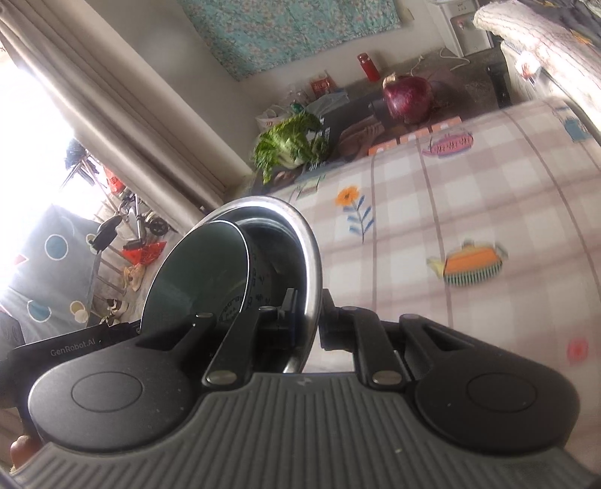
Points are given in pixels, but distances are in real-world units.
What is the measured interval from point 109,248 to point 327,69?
2339mm

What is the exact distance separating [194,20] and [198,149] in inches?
38.74

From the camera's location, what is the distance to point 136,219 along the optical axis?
166.5 cm

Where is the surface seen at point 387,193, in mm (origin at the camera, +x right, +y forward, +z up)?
(105, 346, 46)

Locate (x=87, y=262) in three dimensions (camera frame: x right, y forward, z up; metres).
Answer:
(-1.880, 1.886, -0.289)

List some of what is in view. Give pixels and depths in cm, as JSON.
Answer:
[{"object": "steel bowl", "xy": [306, 240], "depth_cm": 12.6}]

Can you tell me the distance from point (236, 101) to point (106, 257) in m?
1.77

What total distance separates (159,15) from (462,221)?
209.4 cm

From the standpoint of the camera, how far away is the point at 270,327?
3.55 inches

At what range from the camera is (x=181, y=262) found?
0.19 metres

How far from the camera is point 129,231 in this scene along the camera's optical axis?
6.633 ft

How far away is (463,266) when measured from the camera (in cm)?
23.2

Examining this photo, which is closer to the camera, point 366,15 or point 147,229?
point 366,15

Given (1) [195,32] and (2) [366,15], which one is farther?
(1) [195,32]

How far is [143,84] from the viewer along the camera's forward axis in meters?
1.31

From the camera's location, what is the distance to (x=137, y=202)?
5.542 ft

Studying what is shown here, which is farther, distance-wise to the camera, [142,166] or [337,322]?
[142,166]

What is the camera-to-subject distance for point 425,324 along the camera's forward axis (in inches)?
3.15
